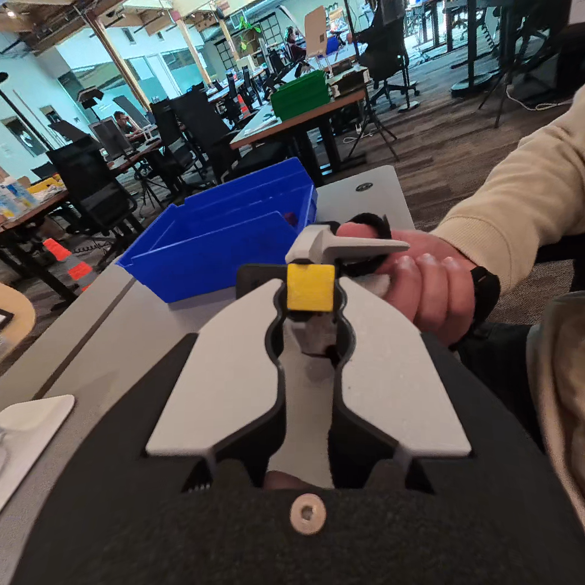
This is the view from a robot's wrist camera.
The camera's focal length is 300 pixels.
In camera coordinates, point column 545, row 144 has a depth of 295 mm.
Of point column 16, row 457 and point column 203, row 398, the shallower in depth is point column 203, row 398.
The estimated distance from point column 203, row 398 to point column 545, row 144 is 396 mm.
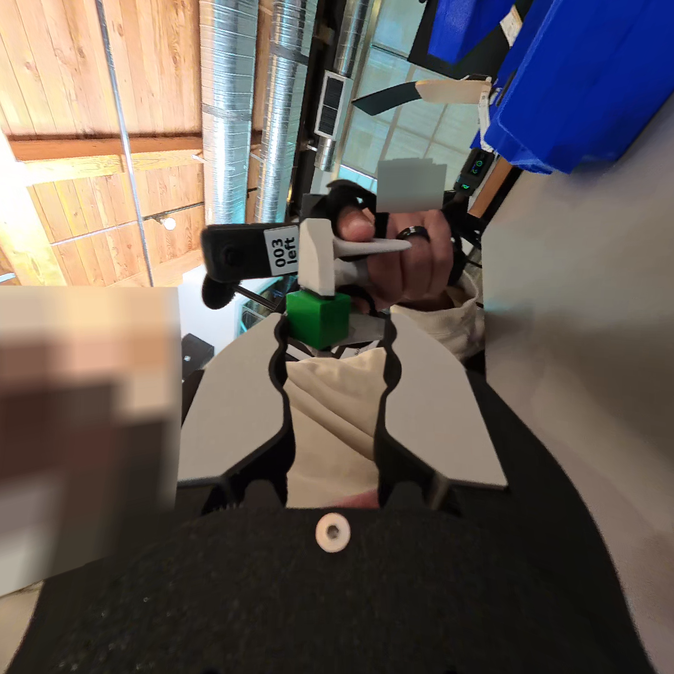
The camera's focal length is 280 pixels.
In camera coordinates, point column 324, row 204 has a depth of 166 mm.
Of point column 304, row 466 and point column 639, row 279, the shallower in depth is point column 639, row 279.
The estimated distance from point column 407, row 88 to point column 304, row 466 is 1274 mm.
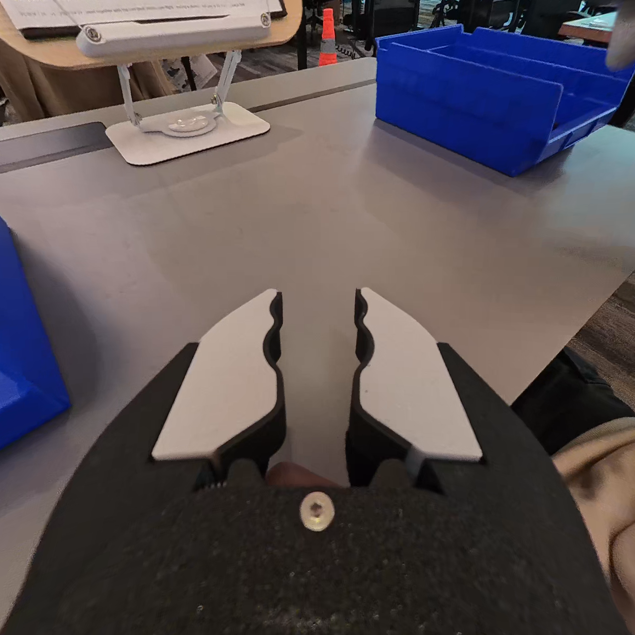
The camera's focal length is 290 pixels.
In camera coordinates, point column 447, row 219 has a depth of 320 mm.
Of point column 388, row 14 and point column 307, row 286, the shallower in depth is point column 307, row 286.
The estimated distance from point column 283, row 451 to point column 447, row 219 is 295 mm.
